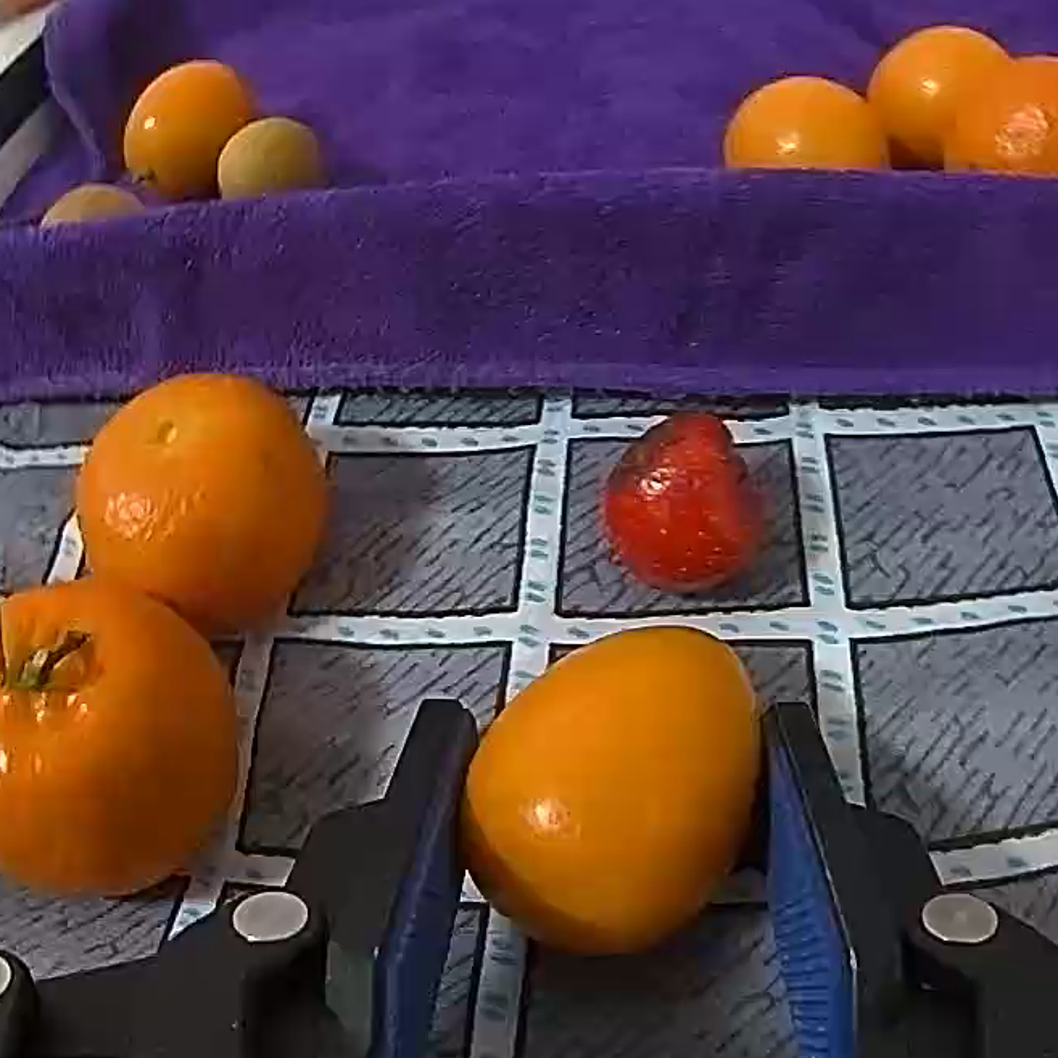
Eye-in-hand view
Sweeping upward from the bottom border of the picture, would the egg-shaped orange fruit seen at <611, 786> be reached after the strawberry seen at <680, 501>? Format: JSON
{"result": "no"}
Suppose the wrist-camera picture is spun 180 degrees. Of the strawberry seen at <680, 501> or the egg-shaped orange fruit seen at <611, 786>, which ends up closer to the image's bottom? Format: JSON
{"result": "the strawberry"}
